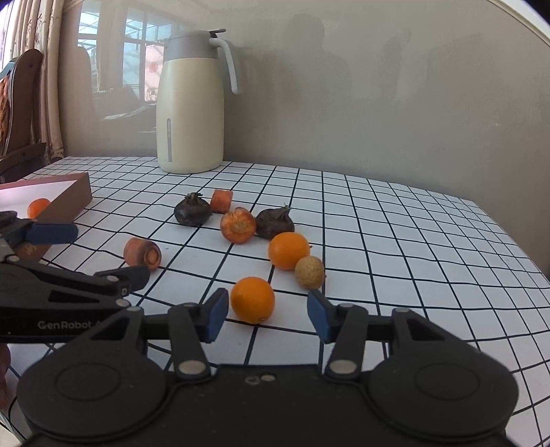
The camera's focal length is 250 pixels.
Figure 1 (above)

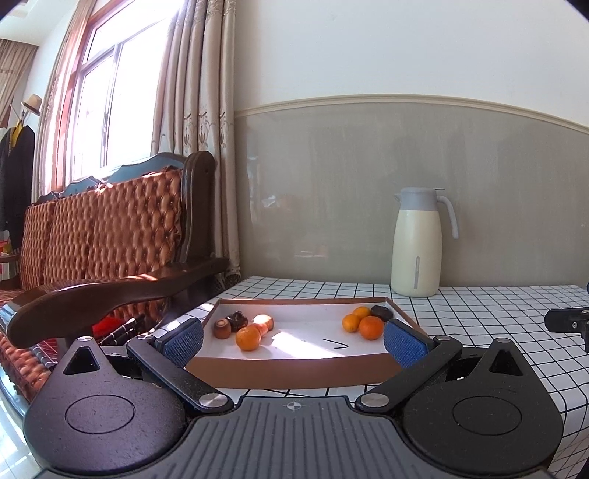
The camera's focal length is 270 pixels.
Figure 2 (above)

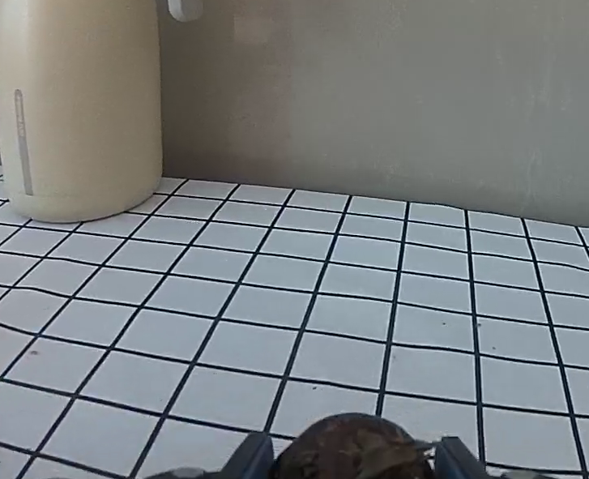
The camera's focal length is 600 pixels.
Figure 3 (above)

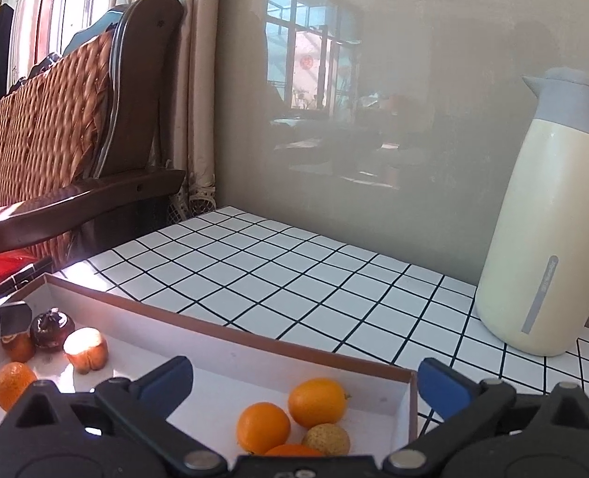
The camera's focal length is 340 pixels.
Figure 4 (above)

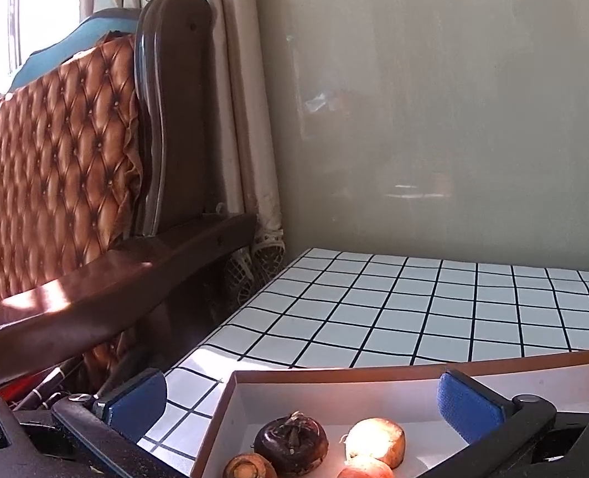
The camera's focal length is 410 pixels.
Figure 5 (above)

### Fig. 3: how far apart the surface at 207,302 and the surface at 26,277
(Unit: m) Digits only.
0.130

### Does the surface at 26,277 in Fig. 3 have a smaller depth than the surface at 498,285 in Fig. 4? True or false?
false

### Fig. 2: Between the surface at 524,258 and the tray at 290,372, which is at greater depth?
surface at 524,258

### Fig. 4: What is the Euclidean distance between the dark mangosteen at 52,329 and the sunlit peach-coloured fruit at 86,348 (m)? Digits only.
0.045

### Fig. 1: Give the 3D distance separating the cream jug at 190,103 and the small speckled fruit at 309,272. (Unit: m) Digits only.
0.357

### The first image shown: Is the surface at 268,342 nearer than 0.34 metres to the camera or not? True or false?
true

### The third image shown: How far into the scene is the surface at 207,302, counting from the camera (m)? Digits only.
0.348

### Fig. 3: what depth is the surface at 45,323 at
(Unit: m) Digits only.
0.325

